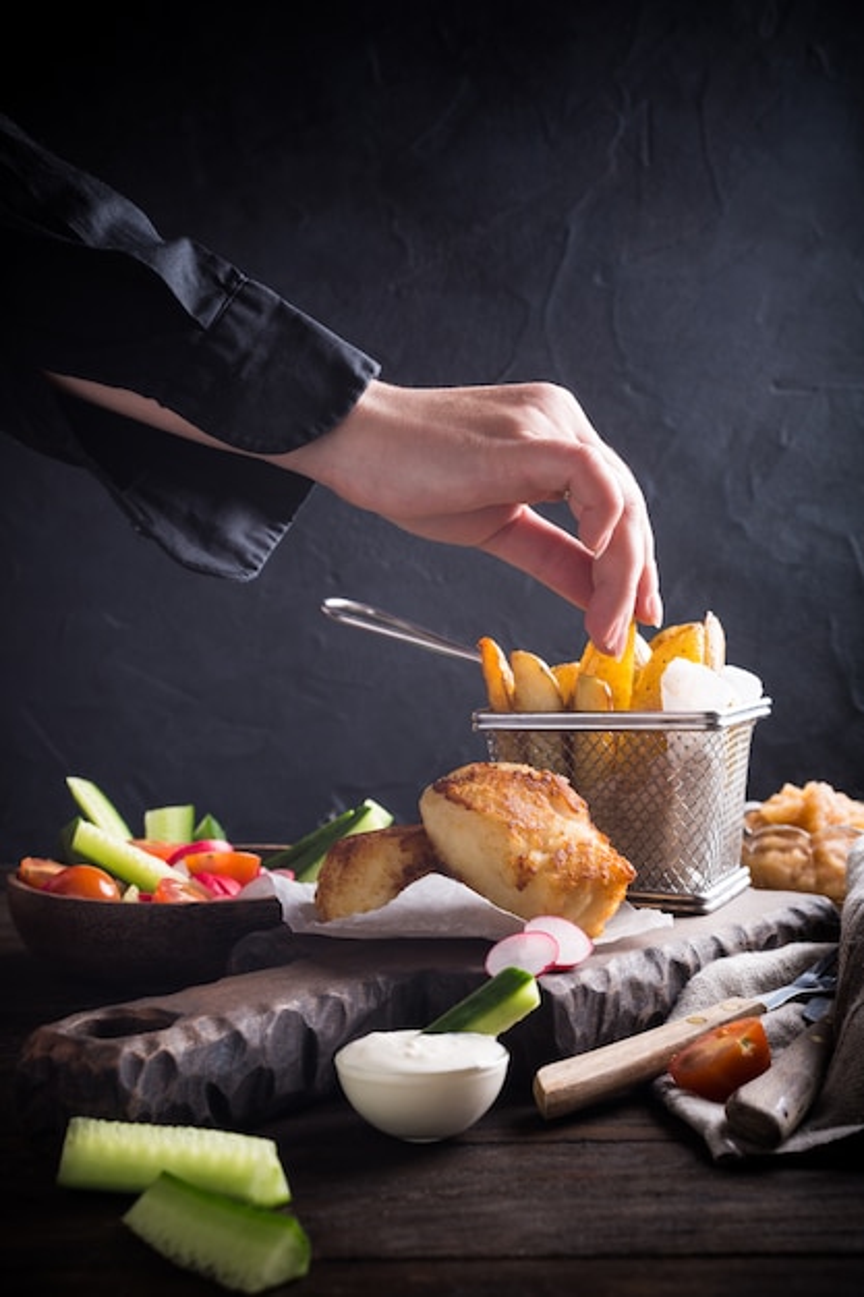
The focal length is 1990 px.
### Next: overall length of the green cucumber piece at 170,1153. Give it in cm. Answer in JSON.
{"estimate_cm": 7.3}

### Next: overall length of the small white ceramic bowl at 421,1080. Give it in cm. Answer in JSON.
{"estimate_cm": 5.7}

### Next: overall length of the cherry tomato half at 724,1059. Give it in cm. Answer in JSON.
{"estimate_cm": 3.8}

### Width across the cherry tomato half at 724,1059, please. Give it in cm. Answer in JSON.
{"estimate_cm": 2.3}

### Which of the metal fry basket and the cherry tomato half at 724,1059 is the camera farther from? Answer in JSON.
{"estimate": "metal fry basket"}

### How long would a straight line from the metal fry basket at 651,790 to the small white ceramic bowl at 421,1080 be (cm)? Answer in JSON.
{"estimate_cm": 32.1}

### Give me the depth of the green cucumber piece at 170,1153. Give it in cm. Answer in JSON.
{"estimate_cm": 65.4}

